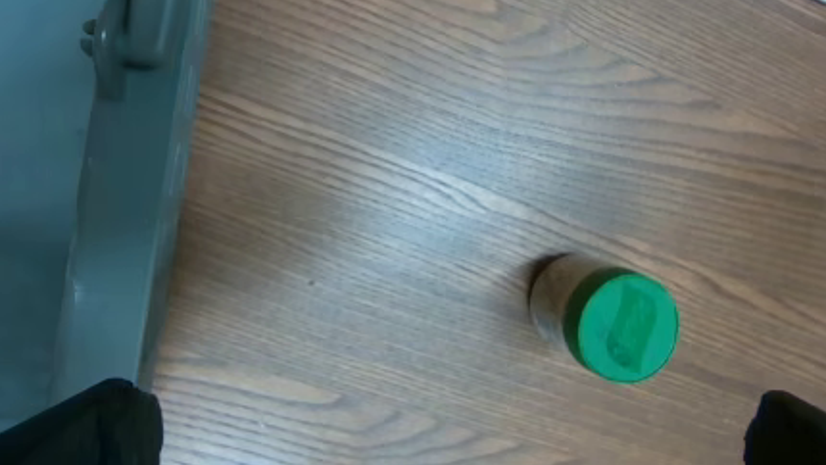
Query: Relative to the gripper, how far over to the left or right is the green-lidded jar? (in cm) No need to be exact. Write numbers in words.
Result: right nine centimetres
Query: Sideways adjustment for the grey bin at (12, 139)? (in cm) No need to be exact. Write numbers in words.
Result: left twenty-five centimetres
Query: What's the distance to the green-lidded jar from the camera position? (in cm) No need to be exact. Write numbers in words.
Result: thirty-six centimetres
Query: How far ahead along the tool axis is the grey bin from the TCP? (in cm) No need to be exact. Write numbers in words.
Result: twenty-seven centimetres
